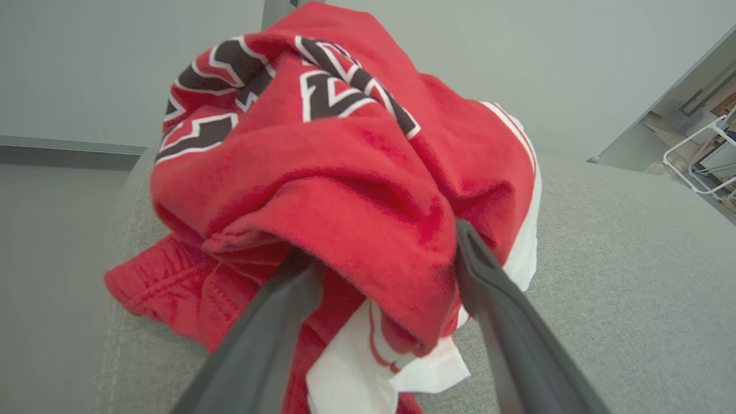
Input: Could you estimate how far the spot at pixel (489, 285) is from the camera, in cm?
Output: about 7.9 centimetres
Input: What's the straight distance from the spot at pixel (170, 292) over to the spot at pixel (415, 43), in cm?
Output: about 55.7 centimetres
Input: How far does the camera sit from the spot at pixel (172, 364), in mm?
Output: about 139 millimetres
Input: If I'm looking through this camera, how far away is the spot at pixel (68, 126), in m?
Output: about 0.502 metres
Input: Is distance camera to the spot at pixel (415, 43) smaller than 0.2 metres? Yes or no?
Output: no
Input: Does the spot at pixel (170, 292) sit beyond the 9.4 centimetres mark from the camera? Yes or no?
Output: yes
